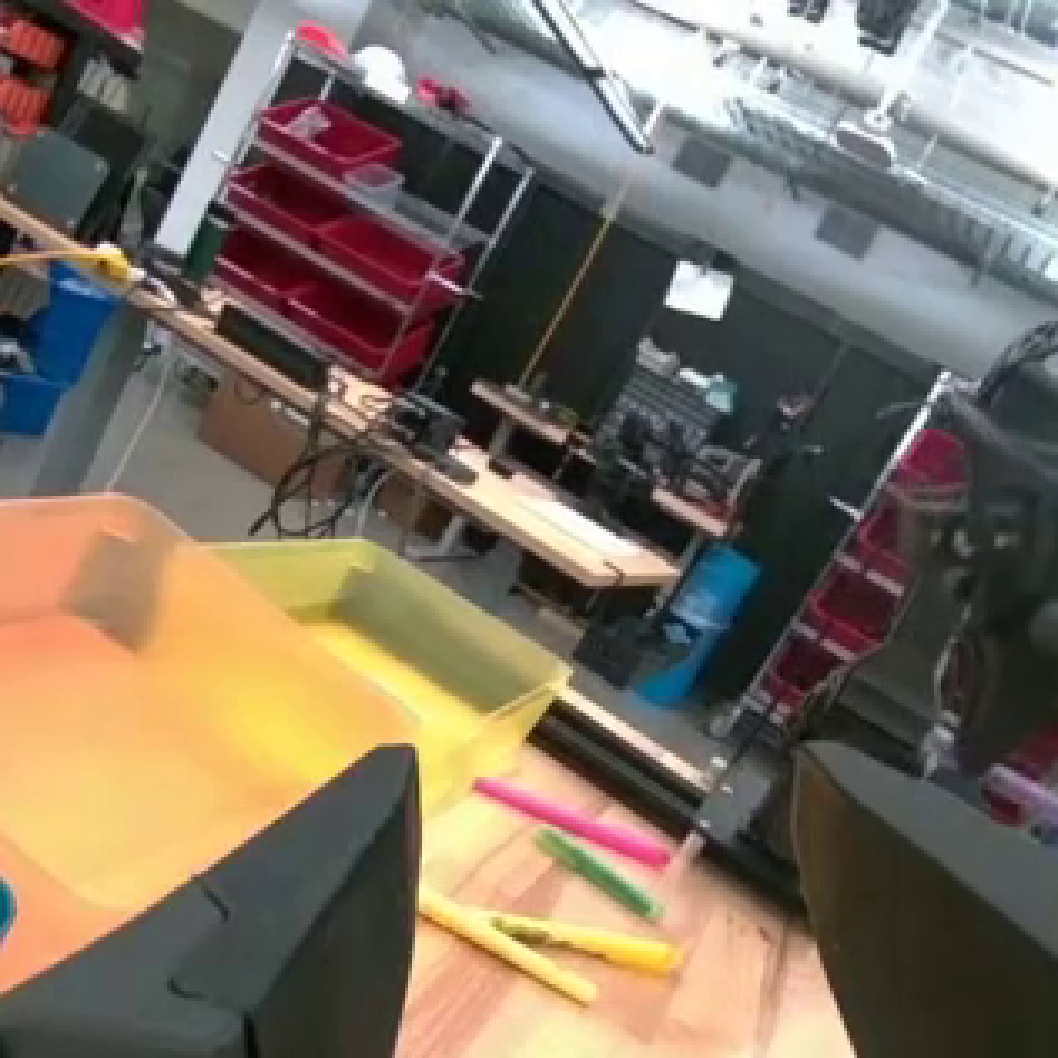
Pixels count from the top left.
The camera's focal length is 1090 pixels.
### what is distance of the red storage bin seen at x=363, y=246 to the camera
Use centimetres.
513.7 cm

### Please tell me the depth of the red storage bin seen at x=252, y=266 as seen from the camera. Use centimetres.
528.5 cm

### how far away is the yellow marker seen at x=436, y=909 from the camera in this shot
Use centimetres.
49.8 cm

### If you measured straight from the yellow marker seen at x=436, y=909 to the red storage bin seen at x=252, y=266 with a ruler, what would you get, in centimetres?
527.6 cm

